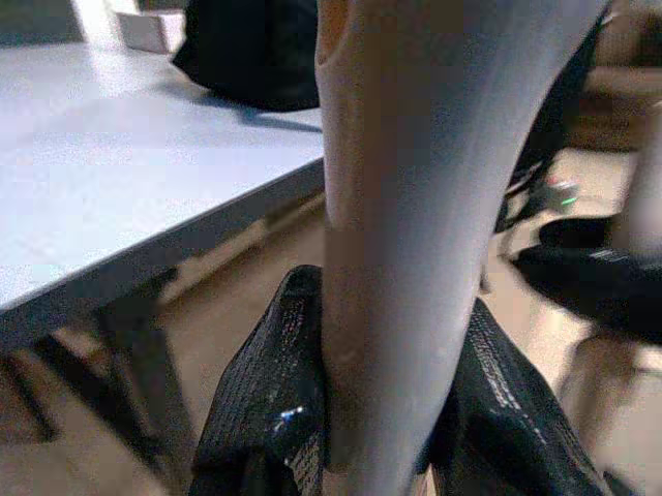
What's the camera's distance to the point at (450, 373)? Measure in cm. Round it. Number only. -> 6
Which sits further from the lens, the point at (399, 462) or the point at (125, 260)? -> point at (125, 260)
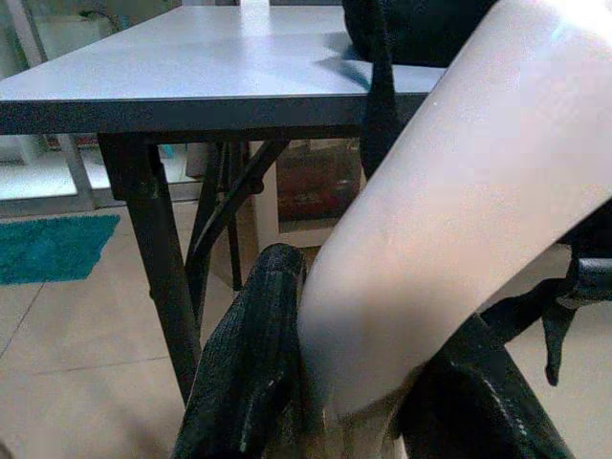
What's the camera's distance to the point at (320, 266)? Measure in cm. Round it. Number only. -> 7
